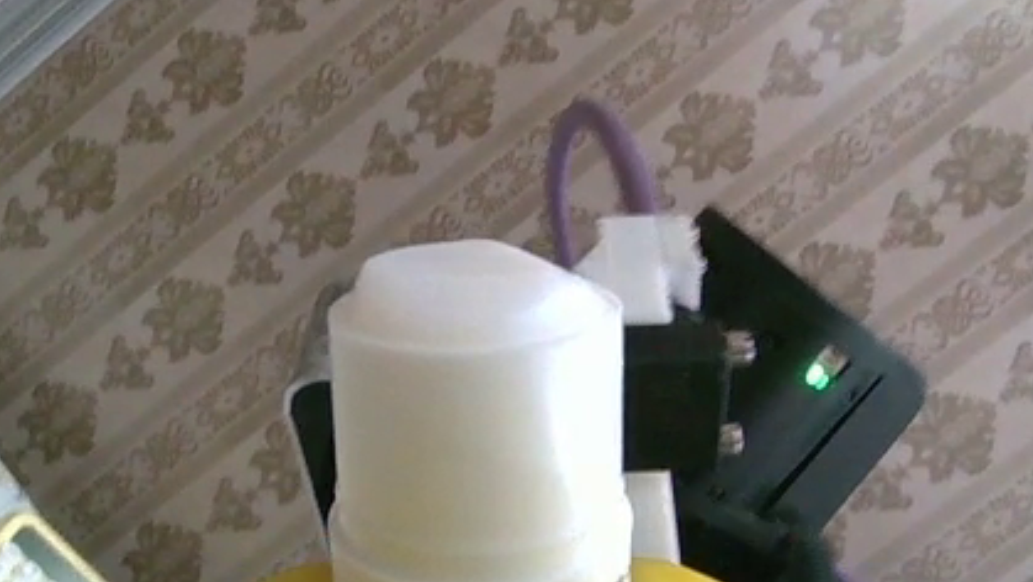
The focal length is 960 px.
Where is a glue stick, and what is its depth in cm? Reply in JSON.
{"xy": [479, 514], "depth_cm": 6.8}
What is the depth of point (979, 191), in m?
0.699
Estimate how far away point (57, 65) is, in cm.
76.3
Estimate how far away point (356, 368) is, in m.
0.071
